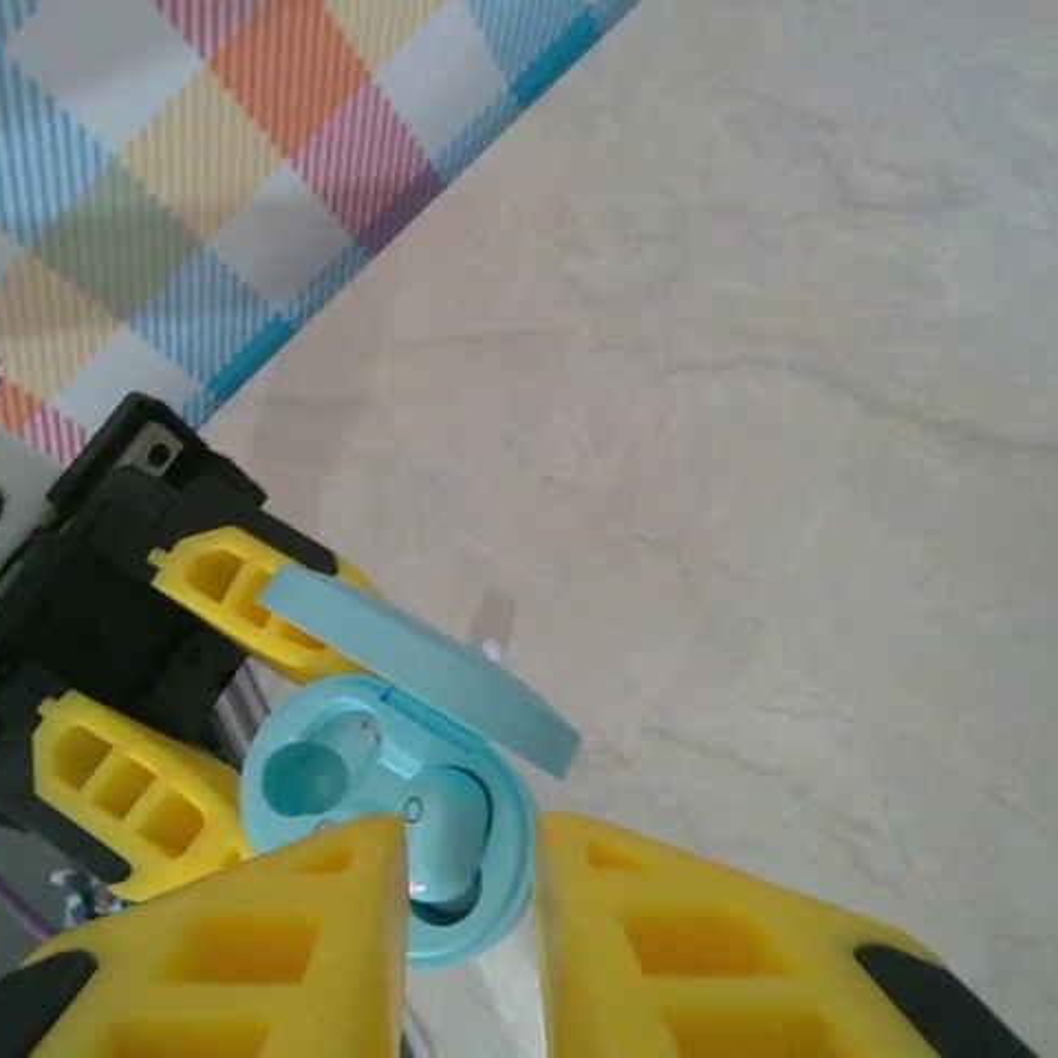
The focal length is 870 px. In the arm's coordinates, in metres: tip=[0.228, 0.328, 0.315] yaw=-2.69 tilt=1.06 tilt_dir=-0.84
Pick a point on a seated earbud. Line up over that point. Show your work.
Seated earbud: at (450, 821)
Going straight down, the gripper lands at: (829, 985)
Error right in the image ≈ -0.023 m
Error up in the image ≈ 0.014 m
Image right, in the arm's axes = (cos(yaw), sin(yaw)) = (cos(-2.69), sin(-2.69)) = (-0.900, -0.436)
Image up, in the arm's axes = (-sin(yaw), cos(yaw)) = (0.436, -0.900)
Move = error right × image right + error up × image up = -0.023 × (-0.900, -0.436) + 0.014 × (0.436, -0.900) = (0.027, -0.003) m
Goal = tip + move = (0.228, 0.328) + (0.027, -0.003) = (0.255, 0.325) m
Length of the move = √(0.027² + (-0.003)²) = 0.027 m
Already lined up (within 0.02 m)? 0.027 ≥ 0.02, so no
